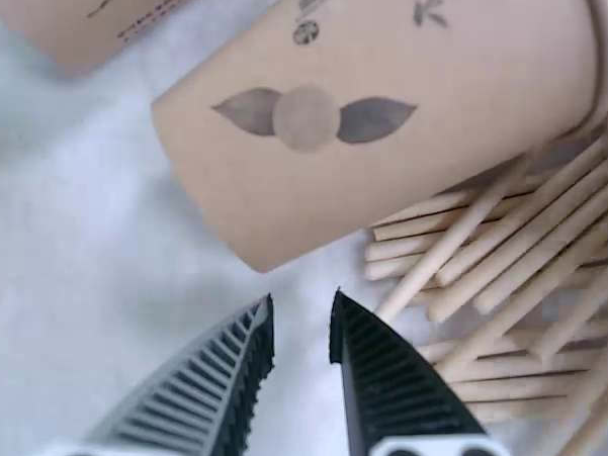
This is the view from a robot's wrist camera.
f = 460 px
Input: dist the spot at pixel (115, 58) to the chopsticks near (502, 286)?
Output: 14.7 centimeters
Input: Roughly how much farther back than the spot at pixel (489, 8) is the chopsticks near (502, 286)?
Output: 4.8 centimeters
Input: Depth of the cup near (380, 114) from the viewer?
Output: 9.6 centimeters
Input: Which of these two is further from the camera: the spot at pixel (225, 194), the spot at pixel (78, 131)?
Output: the spot at pixel (78, 131)
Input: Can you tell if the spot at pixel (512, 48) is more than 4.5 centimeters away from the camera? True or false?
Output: true
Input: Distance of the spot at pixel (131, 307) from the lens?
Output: 14.3 centimeters
